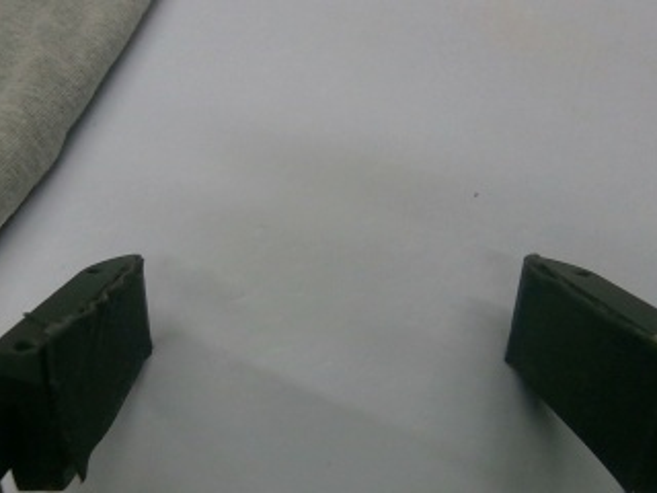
Query: Please tell me the depth of the point at (495,454) as seen from the camera. Use meters.
Result: 0.118 m.
Query: Tell me the depth offset from the point at (87,142) to the point at (354,46). Use meters.
Result: 0.026 m.
Query: quick q: the point at (582,150) farther from cam than the point at (70,374)?
Result: Yes.
